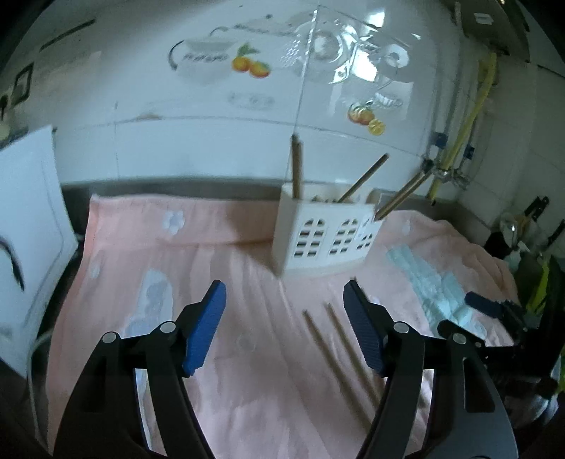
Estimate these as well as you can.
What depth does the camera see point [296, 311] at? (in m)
It's about 0.303 metres away.
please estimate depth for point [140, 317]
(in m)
0.234 metres from the camera.
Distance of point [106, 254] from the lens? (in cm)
That's 29.8 centimetres.
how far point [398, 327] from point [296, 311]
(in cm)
Roughly 24.8 centimetres.
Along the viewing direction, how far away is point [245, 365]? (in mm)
I'd say 218 millimetres.
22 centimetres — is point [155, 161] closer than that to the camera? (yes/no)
No.
